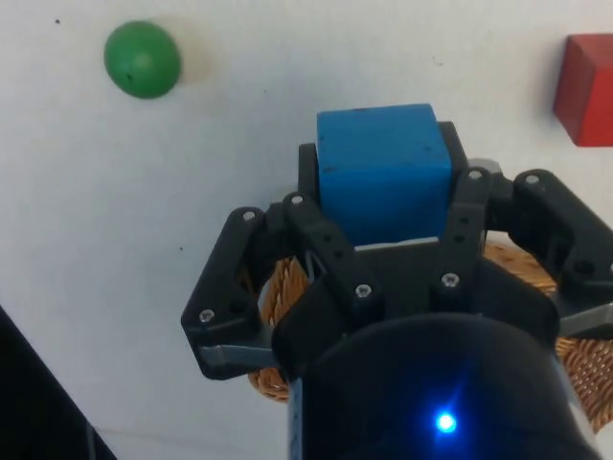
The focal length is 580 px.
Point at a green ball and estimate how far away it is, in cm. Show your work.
Location: (141, 53)
Edge pixels: (142, 21), (142, 98)
Apparent size = 98 - 21 = 77 px
True size ≈ 4.2 cm
Depth = focal length × true size / apparent size = 580 × 4.2 / 77 = 31.6 cm
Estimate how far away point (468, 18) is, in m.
0.344
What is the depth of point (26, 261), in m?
0.484
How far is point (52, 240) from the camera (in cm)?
46.8
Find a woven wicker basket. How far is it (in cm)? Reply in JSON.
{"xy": [586, 358], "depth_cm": 48.7}
